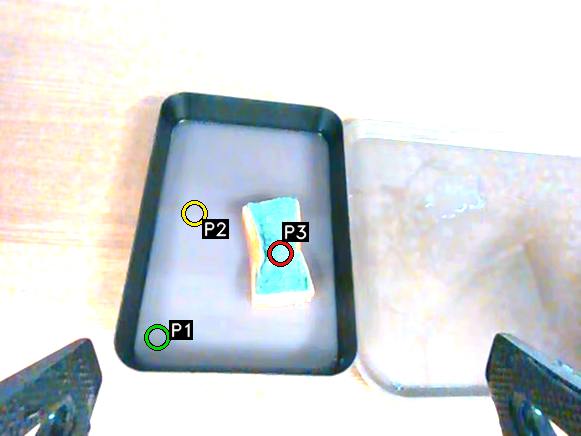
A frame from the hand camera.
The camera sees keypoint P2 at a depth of 15.0 inches.
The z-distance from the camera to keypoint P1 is 12.9 inches.
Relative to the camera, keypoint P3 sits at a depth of 13.8 inches.
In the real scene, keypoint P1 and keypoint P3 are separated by 4.9 inches, point to point.
